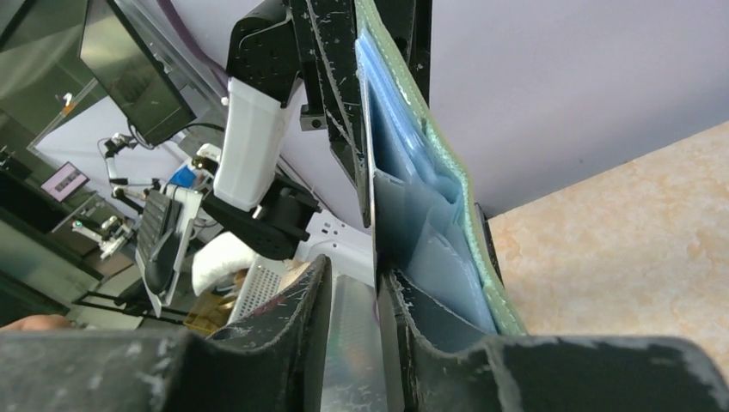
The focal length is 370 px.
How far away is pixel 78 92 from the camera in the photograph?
3.25 meters

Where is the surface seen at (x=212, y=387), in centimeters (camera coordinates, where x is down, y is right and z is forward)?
(1.7, -1.4, 3.4)

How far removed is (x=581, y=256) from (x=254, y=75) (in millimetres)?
536

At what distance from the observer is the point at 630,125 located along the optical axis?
0.65 metres

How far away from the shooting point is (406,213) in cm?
10.4

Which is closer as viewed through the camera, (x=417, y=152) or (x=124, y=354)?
(x=124, y=354)

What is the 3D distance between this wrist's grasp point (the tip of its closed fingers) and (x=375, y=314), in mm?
638

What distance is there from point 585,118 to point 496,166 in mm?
171

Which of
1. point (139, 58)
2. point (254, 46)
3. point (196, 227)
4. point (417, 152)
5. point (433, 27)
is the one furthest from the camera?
point (196, 227)

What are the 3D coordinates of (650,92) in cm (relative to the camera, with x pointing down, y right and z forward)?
(-19.4, 47.5, 61.1)

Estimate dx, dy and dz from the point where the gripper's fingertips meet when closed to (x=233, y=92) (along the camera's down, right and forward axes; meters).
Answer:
(-0.124, -0.112, 0.179)

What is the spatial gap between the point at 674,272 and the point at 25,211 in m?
5.49

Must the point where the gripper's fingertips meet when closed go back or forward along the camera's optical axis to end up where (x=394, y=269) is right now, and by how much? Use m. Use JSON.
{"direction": "back", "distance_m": 0.029}

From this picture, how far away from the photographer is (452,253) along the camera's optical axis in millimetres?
92

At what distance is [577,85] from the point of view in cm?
61.8

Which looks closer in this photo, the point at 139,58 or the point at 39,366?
the point at 39,366

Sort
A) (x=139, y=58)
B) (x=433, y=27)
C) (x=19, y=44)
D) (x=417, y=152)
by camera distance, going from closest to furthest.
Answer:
(x=417, y=152) < (x=139, y=58) < (x=433, y=27) < (x=19, y=44)

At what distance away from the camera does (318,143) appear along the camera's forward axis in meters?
0.73

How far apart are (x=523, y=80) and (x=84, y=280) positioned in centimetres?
532.2

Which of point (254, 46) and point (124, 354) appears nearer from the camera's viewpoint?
point (124, 354)

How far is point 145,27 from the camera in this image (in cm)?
60.6

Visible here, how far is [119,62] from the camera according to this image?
0.58m

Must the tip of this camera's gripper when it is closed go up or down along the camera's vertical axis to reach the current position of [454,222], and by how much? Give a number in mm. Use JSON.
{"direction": "up", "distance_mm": 17}

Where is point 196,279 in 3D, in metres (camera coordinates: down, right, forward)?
(0.491, -1.166, 2.564)

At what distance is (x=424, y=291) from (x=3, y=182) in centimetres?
543.2

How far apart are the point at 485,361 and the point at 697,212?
2.170 ft

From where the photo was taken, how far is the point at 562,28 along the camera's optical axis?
567 mm
